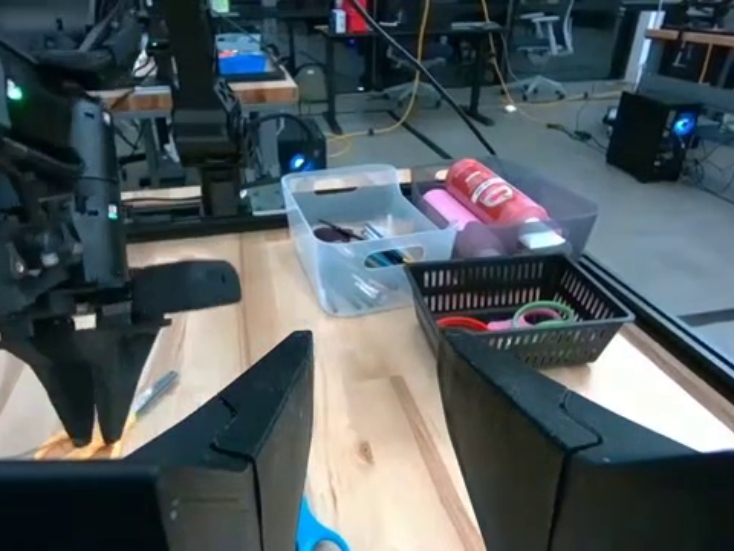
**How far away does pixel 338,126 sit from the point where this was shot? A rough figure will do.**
approx. 418 centimeters

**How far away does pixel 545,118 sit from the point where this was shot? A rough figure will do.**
approx. 472 centimeters

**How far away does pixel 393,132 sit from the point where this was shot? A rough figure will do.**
approx. 410 centimeters

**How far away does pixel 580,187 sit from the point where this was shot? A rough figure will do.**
approx. 328 centimeters

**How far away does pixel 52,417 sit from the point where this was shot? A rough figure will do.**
approx. 36 centimeters

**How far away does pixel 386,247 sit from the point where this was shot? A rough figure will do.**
approx. 45 centimeters

